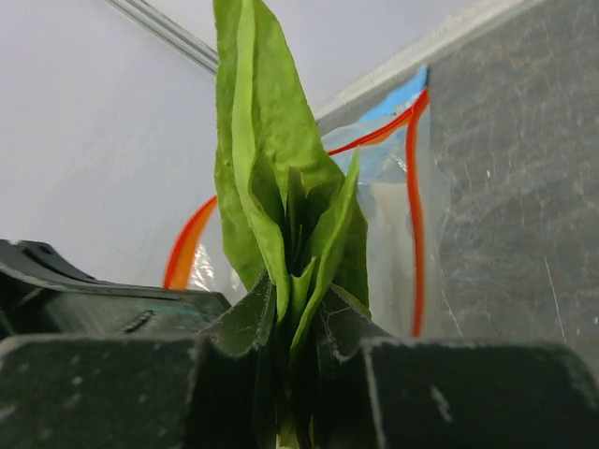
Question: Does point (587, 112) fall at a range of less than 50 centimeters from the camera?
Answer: Yes.

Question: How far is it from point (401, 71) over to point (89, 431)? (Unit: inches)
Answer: 26.1 inches.

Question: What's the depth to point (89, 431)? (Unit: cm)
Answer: 3.0 centimeters.

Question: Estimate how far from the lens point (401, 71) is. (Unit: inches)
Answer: 23.8 inches.

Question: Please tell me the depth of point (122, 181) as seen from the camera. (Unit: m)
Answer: 0.688 meters.

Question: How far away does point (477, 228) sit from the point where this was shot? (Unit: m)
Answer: 0.337 meters.

